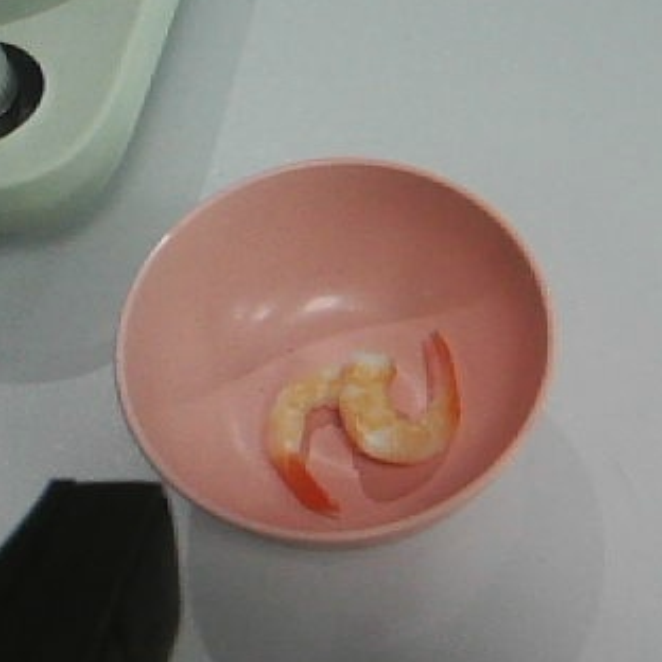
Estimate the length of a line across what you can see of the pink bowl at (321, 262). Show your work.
Physical size ≈ 13.2 cm
Edge pixels: (117, 351), (550, 351)
Size in pixels = 550 - 117 = 433 px
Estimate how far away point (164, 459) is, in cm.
30.4
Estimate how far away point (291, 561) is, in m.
0.344
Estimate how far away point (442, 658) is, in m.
0.328
